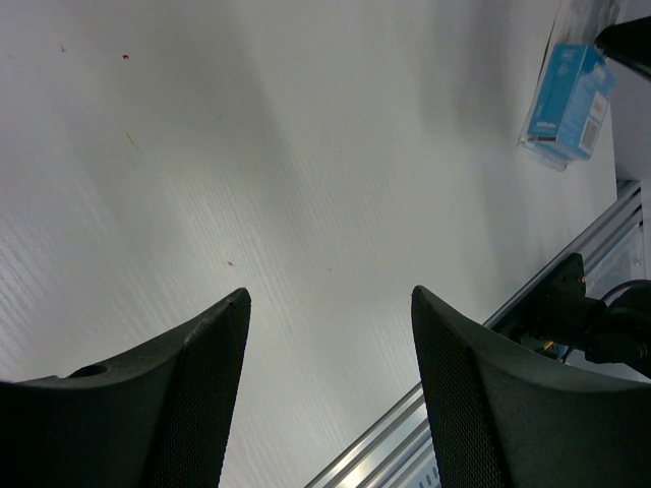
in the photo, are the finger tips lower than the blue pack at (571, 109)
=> Yes.
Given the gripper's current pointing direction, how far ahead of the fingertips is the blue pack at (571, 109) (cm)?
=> About 18.3 centimetres along the axis.
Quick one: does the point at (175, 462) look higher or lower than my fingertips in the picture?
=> The point at (175, 462) is lower in the picture.
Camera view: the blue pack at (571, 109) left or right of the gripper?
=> My answer: right.
